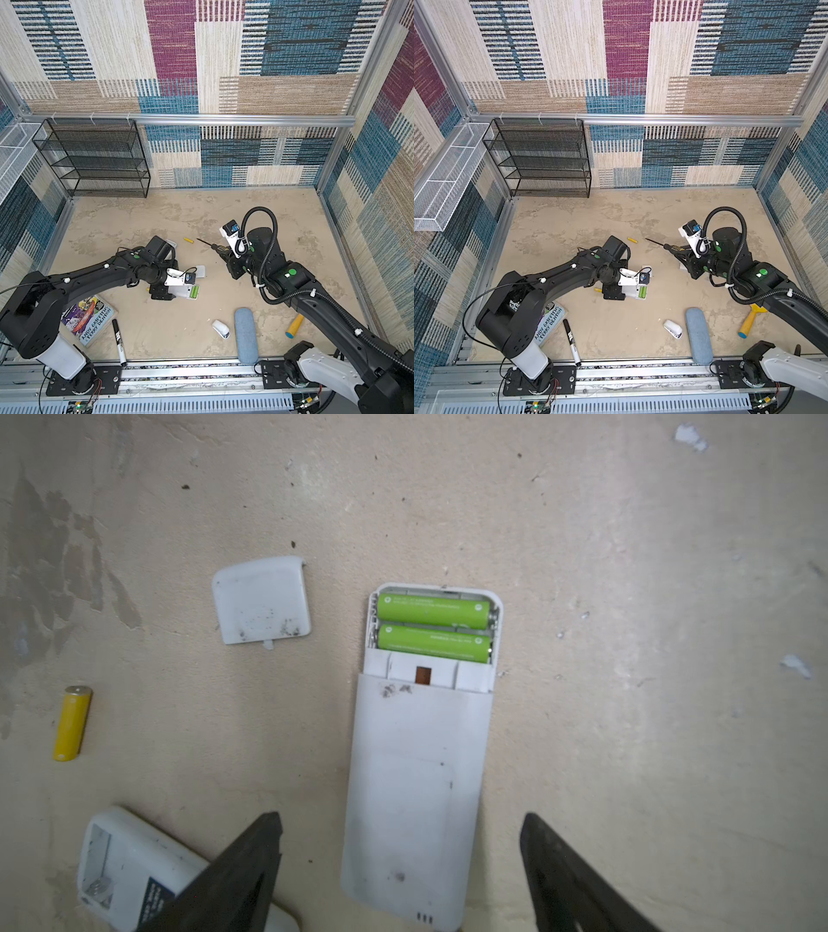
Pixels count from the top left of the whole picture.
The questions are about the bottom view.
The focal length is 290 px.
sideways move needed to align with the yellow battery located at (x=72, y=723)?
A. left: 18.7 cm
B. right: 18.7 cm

A

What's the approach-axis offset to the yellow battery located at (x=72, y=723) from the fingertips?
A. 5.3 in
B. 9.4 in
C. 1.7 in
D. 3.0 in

D

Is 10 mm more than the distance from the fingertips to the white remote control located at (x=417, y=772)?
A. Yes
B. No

B

